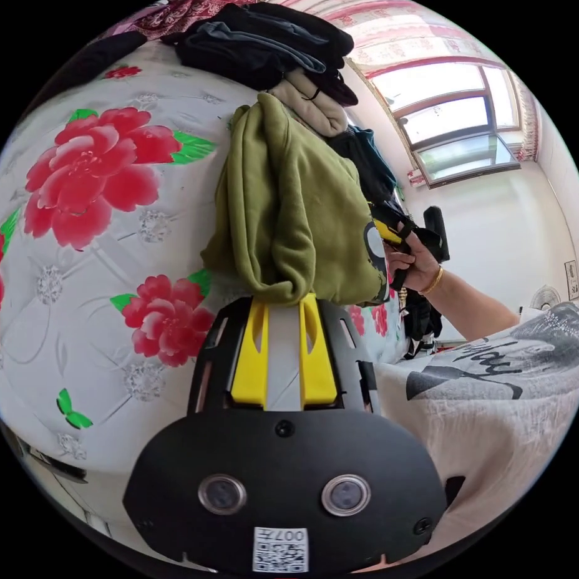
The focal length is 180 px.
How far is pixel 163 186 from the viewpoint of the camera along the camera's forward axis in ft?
0.425

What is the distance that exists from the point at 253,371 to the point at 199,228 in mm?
149

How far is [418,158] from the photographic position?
1.384 m

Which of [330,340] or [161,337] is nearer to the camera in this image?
[330,340]

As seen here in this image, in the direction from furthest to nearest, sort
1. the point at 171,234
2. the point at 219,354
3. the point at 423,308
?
1. the point at 423,308
2. the point at 171,234
3. the point at 219,354

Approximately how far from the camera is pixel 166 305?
126 mm

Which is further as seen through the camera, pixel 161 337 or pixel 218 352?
pixel 161 337

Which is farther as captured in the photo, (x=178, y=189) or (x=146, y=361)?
(x=178, y=189)

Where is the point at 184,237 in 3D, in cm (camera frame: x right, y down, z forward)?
(-9.9, -4.9, 14.4)

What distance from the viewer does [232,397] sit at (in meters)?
0.060

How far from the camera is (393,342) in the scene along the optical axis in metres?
0.498

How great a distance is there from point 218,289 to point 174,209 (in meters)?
0.091

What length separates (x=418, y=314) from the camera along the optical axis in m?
0.610

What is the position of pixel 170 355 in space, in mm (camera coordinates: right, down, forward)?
(-98, 54, 119)

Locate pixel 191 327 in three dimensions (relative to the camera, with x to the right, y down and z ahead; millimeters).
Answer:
(-85, 33, 138)

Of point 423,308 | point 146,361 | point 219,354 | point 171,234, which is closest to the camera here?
point 219,354

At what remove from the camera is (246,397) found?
2.33 inches

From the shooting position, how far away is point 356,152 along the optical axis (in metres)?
0.443

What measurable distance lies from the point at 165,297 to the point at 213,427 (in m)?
0.122

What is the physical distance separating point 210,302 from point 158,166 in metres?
0.156

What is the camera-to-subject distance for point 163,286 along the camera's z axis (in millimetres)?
127

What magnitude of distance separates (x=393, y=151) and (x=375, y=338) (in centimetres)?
206.7

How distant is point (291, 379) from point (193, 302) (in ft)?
0.434
